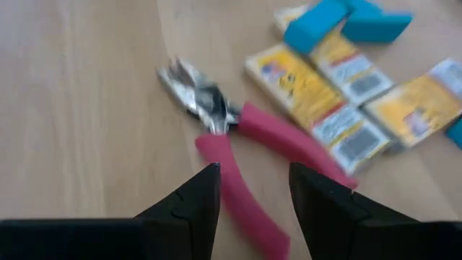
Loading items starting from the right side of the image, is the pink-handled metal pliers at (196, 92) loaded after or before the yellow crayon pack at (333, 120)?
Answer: after
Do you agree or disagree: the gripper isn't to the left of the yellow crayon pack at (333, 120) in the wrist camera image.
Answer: disagree
